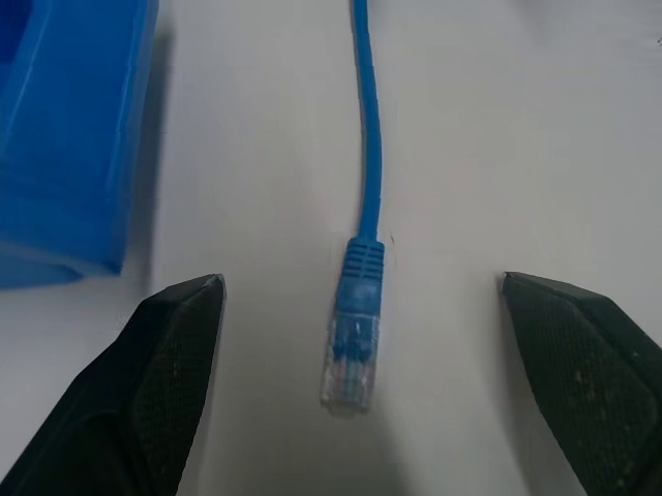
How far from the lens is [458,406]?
0.093m

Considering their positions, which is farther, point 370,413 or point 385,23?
point 385,23

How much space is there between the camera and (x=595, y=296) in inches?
2.99

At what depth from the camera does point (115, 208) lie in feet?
0.292

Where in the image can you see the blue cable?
(369, 186)

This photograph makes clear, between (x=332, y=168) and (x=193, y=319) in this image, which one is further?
(x=332, y=168)

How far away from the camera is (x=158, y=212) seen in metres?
0.117

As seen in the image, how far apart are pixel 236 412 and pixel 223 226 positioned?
4.9cm

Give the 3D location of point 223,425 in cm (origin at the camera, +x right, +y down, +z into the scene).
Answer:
(-2.4, 4.0, 9.2)

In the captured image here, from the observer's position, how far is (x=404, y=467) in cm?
8.7

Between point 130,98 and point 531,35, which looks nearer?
point 130,98

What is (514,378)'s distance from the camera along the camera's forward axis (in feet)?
0.314

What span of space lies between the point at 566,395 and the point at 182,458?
71 millimetres

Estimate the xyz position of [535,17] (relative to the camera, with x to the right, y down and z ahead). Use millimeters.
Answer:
(75, -86, 148)

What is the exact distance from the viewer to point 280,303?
0.338 ft

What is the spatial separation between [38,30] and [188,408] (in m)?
0.091

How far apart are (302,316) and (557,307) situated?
56 mm

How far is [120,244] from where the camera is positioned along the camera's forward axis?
0.091 m
